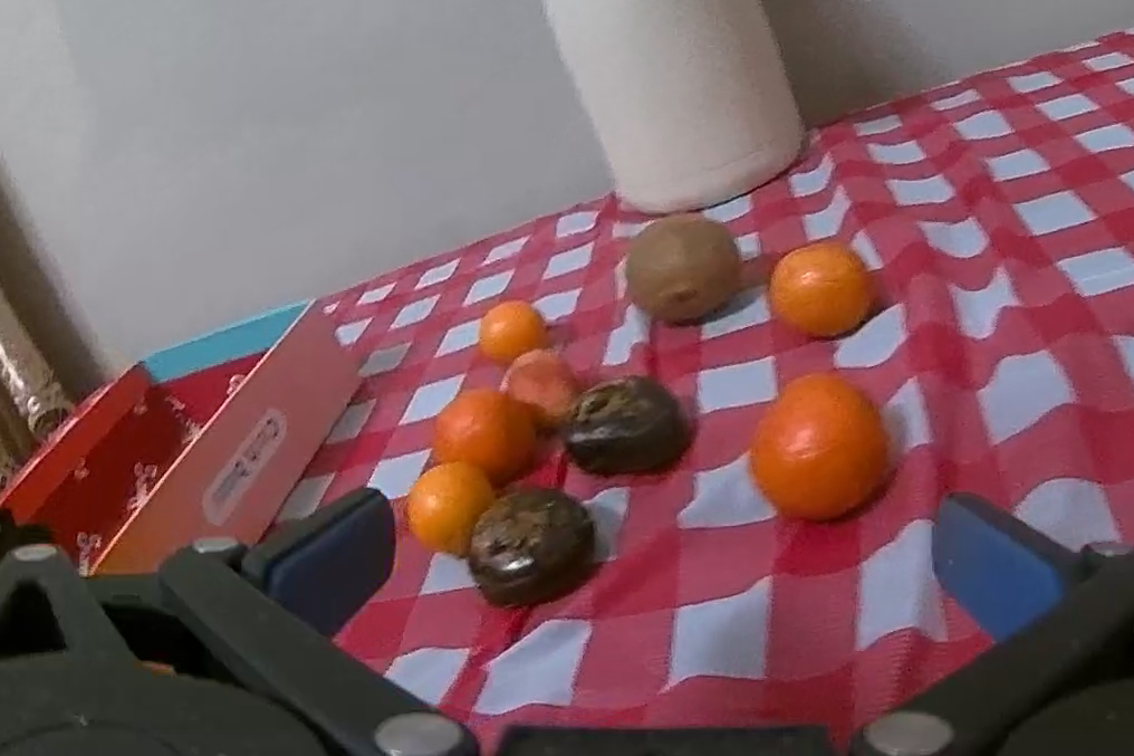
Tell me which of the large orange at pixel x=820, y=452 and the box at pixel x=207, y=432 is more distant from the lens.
the box

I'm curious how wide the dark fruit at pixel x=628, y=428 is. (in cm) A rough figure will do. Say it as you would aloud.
four centimetres

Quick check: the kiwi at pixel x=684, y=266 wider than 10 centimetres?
no

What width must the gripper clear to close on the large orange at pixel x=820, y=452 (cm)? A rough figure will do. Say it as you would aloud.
four centimetres

